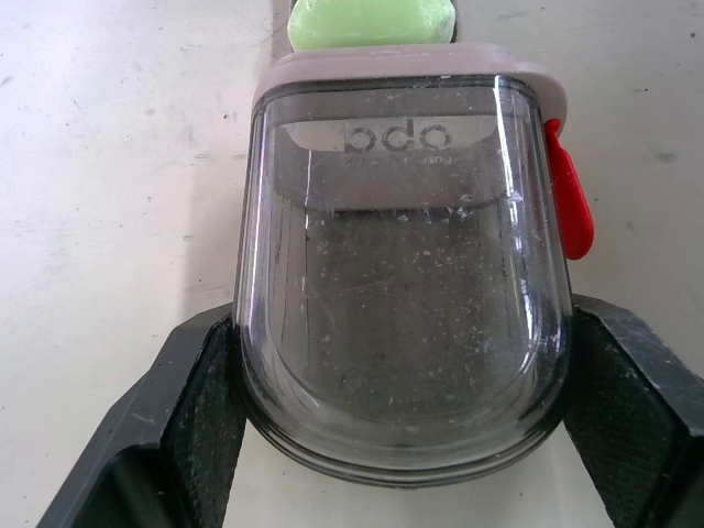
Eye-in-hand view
- I'd like to know which is nearer the camera: point (249,413) or point (652,383).
= point (652,383)
- I'd like to know which is nearer the camera: the red latch near (571,206) or point (163,265).
= red latch near (571,206)
- I'd like to know which is nearer the camera: point (399,182) or point (177,122).
= point (399,182)
- I'd like to know which is nearer the camera: point (165,229) or point (440,227).
= point (440,227)
- Calculate the distance from the red latch near (571,206) to point (440,227). In m, please.
= 0.04
- Compute the norm of the vector from point (652,383) to point (249,413). In m, please.
= 0.07
